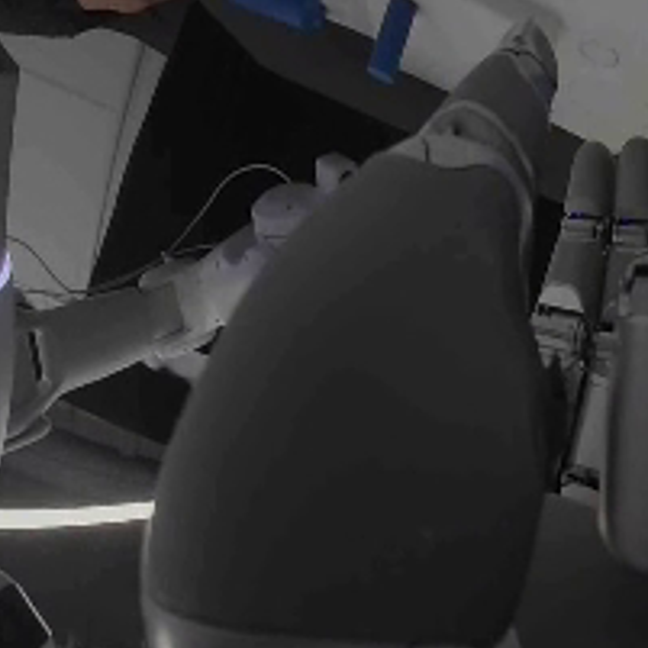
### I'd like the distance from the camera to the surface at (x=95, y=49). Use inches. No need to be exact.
approximately 55 inches

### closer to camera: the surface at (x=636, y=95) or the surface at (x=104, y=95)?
the surface at (x=636, y=95)

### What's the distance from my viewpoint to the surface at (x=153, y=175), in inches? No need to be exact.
approximately 61 inches

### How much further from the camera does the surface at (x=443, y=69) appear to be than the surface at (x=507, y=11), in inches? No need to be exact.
approximately 4 inches

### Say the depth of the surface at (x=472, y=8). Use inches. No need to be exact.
approximately 6 inches

